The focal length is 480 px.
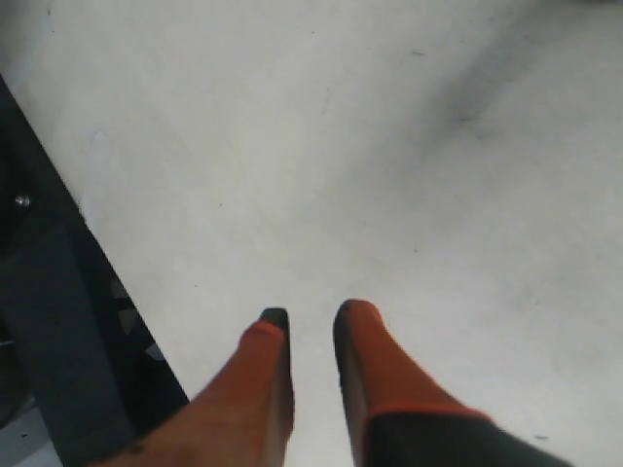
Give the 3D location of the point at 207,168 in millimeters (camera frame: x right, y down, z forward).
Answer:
(-61, -26, 288)

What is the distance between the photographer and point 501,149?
0.695 feet

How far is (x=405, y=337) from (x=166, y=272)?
0.16 metres

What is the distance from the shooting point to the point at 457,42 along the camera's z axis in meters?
0.22

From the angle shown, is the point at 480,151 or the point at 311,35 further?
the point at 311,35

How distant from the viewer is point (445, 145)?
223 mm

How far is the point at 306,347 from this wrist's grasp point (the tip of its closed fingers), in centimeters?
14.4

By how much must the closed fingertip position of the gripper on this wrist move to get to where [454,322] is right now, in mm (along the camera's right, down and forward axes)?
(65, 17, 103)

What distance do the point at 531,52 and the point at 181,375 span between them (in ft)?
0.86

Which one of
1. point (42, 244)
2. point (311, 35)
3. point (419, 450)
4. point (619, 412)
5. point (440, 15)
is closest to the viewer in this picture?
point (419, 450)

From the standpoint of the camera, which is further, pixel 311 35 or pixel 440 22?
pixel 311 35

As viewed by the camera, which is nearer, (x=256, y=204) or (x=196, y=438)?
(x=196, y=438)

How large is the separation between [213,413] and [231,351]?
0.22m

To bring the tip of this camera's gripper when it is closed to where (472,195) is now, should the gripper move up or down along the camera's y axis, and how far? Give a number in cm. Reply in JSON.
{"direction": "up", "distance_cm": 4.2}

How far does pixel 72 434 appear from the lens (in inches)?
17.96

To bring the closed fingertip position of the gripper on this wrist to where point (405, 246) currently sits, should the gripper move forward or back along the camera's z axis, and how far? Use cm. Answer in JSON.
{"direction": "forward", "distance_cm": 11.3}

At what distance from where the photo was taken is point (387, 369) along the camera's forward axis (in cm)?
8.5

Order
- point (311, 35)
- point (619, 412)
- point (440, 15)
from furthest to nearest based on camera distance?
point (311, 35) → point (440, 15) → point (619, 412)

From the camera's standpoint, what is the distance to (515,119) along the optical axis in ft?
0.69

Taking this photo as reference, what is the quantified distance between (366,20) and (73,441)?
45.9cm

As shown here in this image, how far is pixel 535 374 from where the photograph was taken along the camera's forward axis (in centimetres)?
20.7

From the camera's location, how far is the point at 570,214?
20.0 cm

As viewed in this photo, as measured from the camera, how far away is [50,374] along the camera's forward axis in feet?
1.36

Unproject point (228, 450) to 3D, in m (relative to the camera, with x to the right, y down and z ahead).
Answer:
(-0.010, 0.031, 0.062)

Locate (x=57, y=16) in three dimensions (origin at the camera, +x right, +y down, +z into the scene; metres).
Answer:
(-0.181, -0.142, 0.349)

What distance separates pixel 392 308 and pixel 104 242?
0.21 m

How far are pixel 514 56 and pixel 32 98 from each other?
33.6 cm
